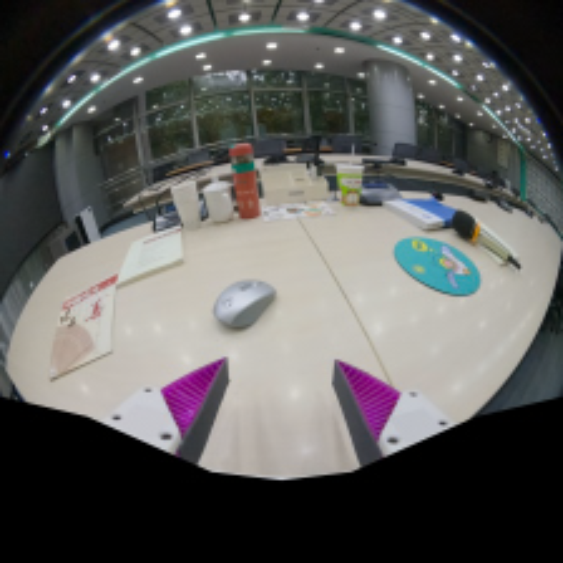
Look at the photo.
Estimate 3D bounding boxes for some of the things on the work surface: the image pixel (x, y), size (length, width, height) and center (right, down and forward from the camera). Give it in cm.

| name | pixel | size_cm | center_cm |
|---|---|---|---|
| silver computer mouse | [242, 302] | [8.5, 5.1, 3.5] | [-5.1, 3.3, 30.7] |

